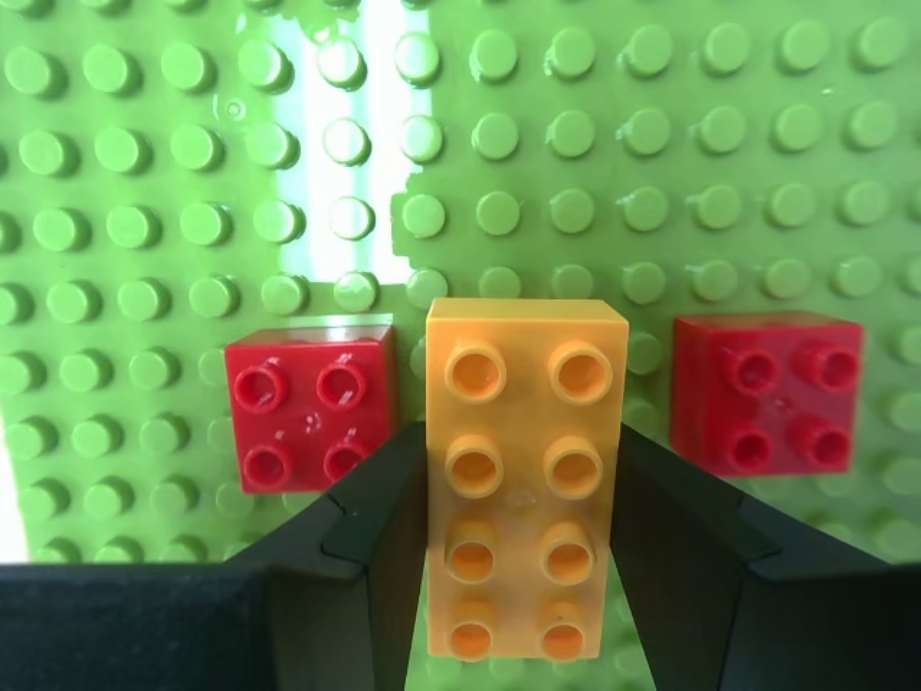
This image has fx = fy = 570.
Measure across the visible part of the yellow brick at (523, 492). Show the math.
Actual size ~ 6.5 cm
Edges: (521, 655), (527, 301)
Apparent size = sqrt((527 - 521)**2 + (655 - 301)**2) = 354 px
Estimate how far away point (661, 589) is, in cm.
7.8
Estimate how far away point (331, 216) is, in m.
0.125
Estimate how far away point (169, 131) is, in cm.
12.2
